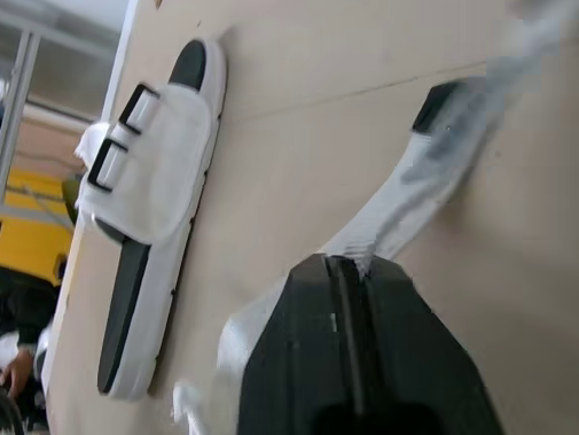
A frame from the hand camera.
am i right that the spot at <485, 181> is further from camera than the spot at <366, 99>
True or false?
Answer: False
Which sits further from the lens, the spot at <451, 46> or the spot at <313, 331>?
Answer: The spot at <451, 46>
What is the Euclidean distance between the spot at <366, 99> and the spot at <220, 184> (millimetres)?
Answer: 142 millimeters
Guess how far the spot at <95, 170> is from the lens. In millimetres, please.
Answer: 295 millimeters
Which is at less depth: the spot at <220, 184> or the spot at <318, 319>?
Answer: The spot at <318, 319>
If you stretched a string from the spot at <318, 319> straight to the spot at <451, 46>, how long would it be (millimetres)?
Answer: 124 millimeters
